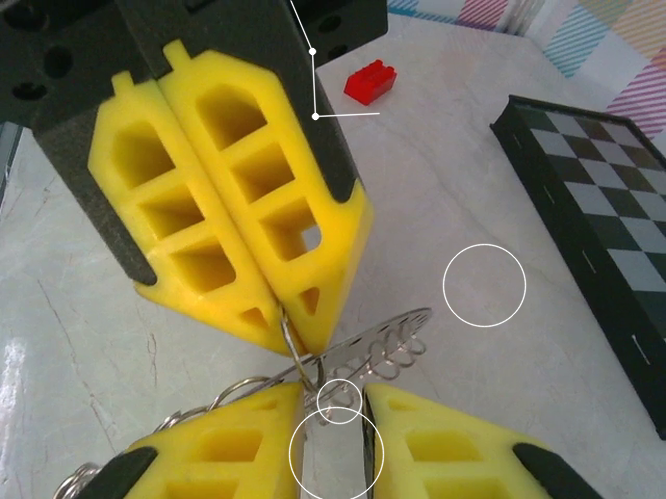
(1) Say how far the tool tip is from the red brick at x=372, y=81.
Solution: About 41.7 centimetres straight-line.
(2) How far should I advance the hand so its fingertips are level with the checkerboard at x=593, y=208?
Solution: About 27.8 centimetres, forward only.
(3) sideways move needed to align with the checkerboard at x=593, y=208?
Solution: Roughly 23.6 centimetres to the right.
